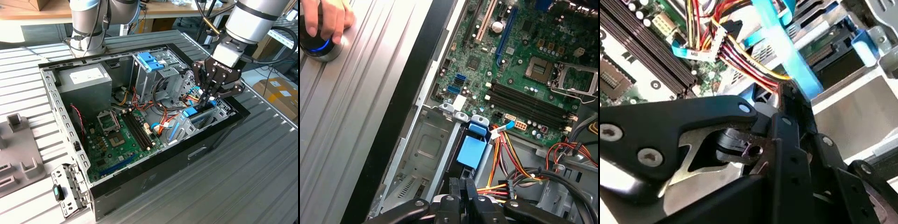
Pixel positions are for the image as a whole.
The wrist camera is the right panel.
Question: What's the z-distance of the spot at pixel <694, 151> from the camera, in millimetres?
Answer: 101 millimetres.

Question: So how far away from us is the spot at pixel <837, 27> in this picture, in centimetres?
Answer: 15.5 centimetres.

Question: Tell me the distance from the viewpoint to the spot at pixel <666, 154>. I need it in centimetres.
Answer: 7.6 centimetres.

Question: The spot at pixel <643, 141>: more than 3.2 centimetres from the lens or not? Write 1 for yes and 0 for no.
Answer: 1

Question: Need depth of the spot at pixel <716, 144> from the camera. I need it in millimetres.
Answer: 111 millimetres.

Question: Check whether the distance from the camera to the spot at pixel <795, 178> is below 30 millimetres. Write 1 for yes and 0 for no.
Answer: 0

